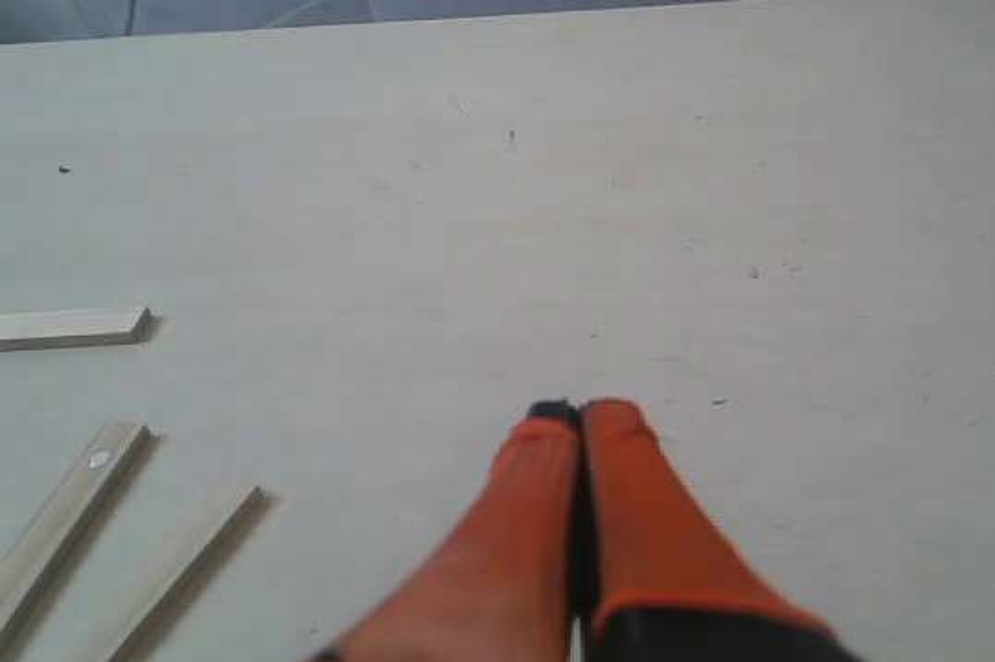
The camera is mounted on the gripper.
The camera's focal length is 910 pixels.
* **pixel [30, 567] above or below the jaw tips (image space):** below
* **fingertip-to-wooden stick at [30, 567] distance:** 28.7 cm
